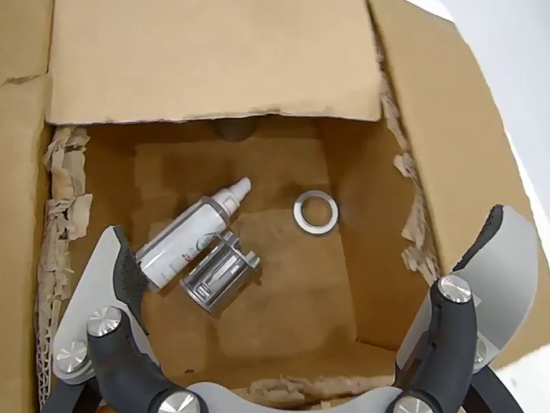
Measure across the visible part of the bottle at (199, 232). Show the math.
True size ≈ 3.9 cm
Edge pixels: (181, 213), (210, 244)
Apparent size = √((210 − 181)² + (244 − 213)²) = 42 px
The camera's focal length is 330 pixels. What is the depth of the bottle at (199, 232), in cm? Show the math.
Distance = focal length × true size / apparent size = 330 × 3.9 / 42 = 30.6 cm
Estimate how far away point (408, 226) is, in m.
0.224
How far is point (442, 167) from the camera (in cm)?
22.8
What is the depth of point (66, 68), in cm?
19.9
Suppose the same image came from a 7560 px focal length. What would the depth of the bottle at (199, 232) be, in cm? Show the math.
Distance = focal length × true size / apparent size = 7560 × 3.9 / 42 = 702.0 cm
